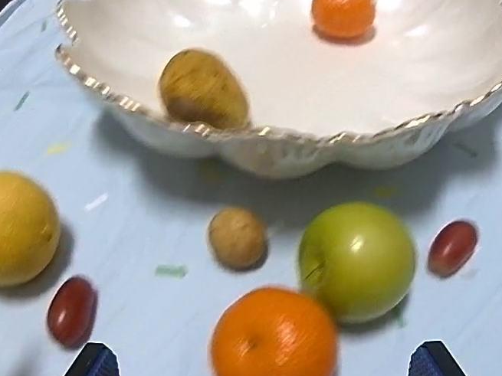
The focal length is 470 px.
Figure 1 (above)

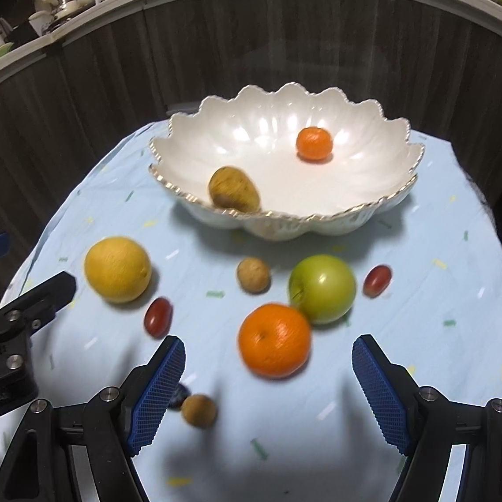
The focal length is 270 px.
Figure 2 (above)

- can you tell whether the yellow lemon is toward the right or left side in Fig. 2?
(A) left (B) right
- (A) left
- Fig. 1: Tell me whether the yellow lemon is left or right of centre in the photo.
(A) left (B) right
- (A) left
